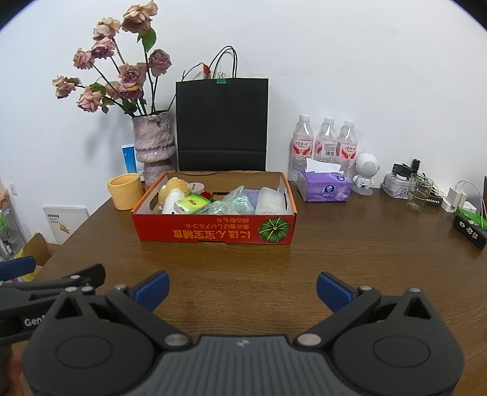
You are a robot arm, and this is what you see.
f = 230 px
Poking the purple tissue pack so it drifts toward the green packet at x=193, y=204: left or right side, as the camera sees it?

right

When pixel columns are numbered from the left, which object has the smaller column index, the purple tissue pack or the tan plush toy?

the tan plush toy

